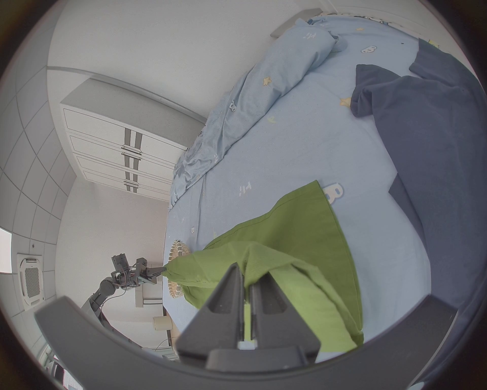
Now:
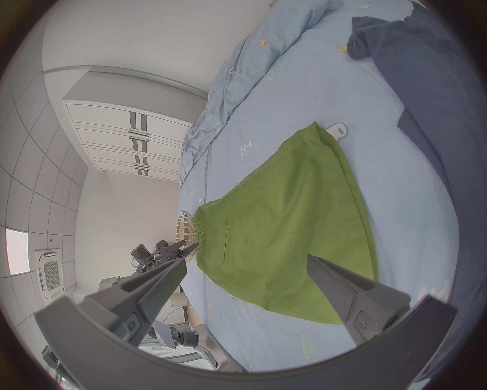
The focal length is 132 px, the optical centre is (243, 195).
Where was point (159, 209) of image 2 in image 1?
[145, 228]
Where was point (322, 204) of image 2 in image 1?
[318, 258]
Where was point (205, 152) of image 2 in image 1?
[200, 181]
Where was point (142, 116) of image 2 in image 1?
[137, 134]
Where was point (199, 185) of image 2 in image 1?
[192, 214]
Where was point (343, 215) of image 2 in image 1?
[335, 268]
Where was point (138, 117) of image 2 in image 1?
[133, 134]
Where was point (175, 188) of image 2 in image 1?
[163, 208]
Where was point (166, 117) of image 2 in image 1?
[161, 139]
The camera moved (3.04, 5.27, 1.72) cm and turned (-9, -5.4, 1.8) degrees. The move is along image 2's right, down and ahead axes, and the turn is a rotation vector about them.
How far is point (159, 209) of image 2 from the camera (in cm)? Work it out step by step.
In image 1: (145, 228)
Lens distortion: too large to triangulate
Depth by eye ~ 249.0 cm
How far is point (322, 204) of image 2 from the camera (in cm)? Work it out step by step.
In image 1: (318, 258)
Lens distortion: too large to triangulate
Depth by eye ~ 15.4 cm
